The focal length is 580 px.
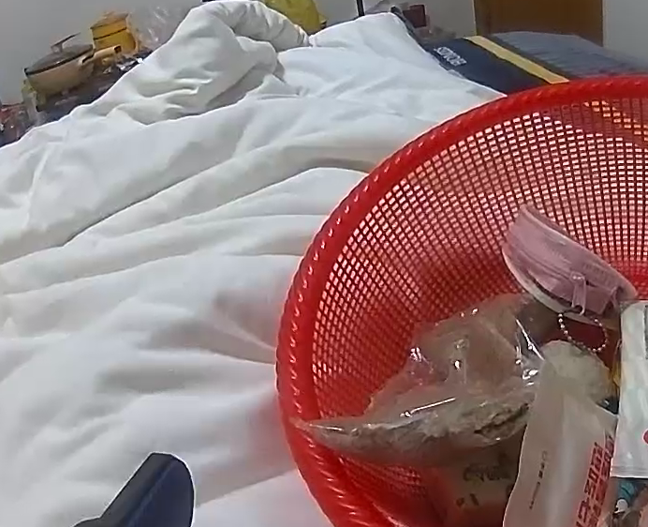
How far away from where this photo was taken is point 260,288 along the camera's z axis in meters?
0.338

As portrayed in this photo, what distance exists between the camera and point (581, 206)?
35.8 cm

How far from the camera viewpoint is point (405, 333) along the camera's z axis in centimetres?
35.2

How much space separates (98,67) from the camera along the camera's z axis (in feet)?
6.283

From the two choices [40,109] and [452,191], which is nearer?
[452,191]

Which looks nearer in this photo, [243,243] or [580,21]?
[243,243]

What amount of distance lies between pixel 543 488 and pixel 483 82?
1.023m

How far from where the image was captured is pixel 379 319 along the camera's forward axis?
340 mm

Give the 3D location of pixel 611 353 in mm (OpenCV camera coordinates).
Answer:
(149, 47, 271)

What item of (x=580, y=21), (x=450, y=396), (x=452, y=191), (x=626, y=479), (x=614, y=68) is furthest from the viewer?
(x=580, y=21)

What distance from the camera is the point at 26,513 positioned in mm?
239

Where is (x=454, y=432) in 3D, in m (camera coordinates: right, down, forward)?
(0.045, 0.060, 0.195)

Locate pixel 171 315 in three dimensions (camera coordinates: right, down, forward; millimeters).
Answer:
(-86, 28, 316)

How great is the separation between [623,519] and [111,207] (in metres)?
0.546

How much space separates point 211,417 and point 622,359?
202mm

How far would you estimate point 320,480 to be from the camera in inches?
8.40

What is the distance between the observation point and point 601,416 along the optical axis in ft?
0.659

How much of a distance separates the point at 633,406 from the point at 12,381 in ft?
1.077

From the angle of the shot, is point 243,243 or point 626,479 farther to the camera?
point 243,243

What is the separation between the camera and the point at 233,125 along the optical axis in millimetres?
615

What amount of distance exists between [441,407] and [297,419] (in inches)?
2.61

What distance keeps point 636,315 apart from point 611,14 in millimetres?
1759

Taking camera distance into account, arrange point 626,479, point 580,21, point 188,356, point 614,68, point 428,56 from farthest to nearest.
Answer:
point 580,21, point 614,68, point 428,56, point 188,356, point 626,479
